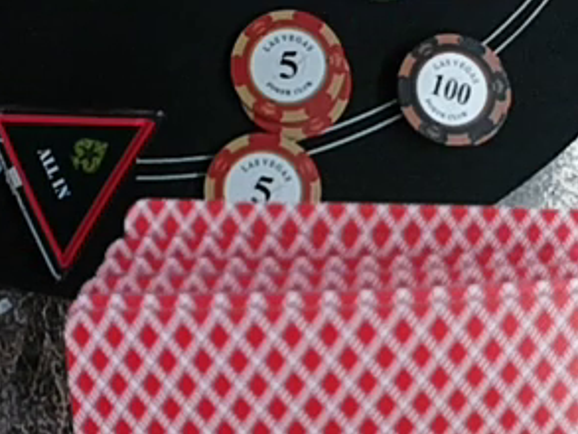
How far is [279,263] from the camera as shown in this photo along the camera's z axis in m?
0.079

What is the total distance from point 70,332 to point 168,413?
14 mm

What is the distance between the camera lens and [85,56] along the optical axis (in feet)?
0.767

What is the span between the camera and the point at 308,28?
0.230 metres

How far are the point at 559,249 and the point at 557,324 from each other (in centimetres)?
1.3

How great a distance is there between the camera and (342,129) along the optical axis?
237 mm

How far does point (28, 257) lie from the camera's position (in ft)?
0.767

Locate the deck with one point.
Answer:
(348, 427)

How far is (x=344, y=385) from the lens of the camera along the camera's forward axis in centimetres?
7.0

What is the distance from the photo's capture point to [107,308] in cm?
7.1

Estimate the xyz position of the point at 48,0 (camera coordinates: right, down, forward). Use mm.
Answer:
(-91, -79, 233)

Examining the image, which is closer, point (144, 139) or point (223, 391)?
point (223, 391)

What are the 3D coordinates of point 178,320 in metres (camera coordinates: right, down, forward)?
(-0.012, 0.011, 0.071)

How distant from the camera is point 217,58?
235mm

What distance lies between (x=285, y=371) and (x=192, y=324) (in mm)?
11

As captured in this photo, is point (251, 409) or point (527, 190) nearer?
point (251, 409)

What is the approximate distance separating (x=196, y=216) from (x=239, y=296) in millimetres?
17
